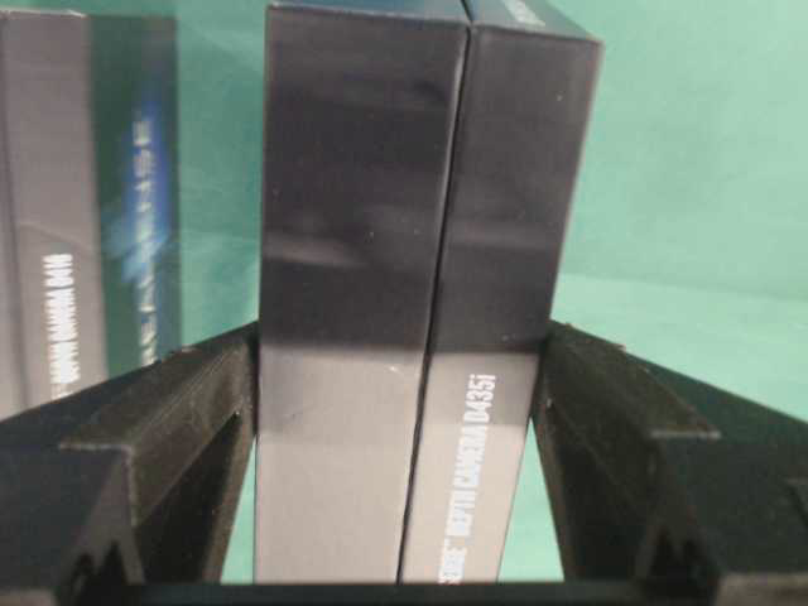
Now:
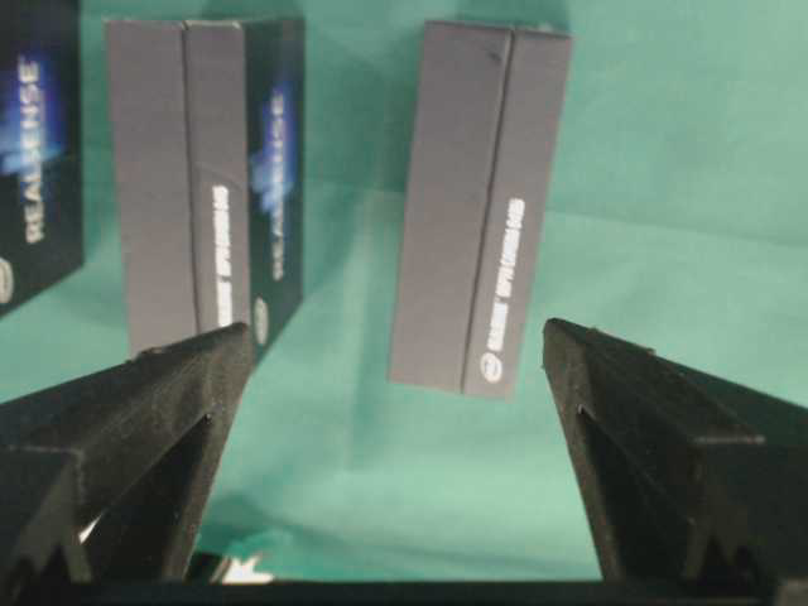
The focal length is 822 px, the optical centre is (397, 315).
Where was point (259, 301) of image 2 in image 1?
hidden
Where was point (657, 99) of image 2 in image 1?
[636, 125]
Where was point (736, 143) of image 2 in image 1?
[731, 179]
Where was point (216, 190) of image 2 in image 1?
[51, 259]
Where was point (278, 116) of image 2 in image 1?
[142, 148]
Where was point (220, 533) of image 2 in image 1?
out of view
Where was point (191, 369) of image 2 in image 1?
on the gripper
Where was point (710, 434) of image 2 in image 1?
on the gripper
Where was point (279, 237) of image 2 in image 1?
[149, 315]
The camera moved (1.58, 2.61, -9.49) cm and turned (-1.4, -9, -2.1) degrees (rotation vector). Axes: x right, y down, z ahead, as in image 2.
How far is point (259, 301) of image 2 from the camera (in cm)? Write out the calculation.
In image 1: hidden, so can't triangulate
Depth by eye ≈ 35.3 cm
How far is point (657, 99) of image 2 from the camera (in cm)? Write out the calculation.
In image 1: (636, 125)
Lens distortion: small
Corrected for the turn = (636, 125) rotated by (1.4, 9, 2.1) degrees = (794, 103)
Parallax in x = 794 - 657 = 137 px
Pixels from centre = 794 - 397 = 397 px
Depth = (focal length · move right - pixels from centre · move ahead) / parallax = (822 · 1.58 - 397 · (-9.49)) / 137 = (1298.76 - (-3767.53)) / 137 = 5066.29 / 137 = 37.0 cm
